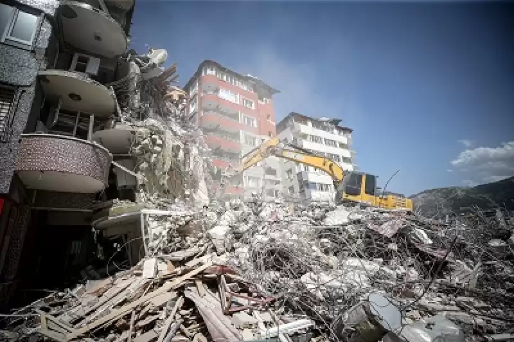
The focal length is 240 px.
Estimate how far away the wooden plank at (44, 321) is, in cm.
563.7
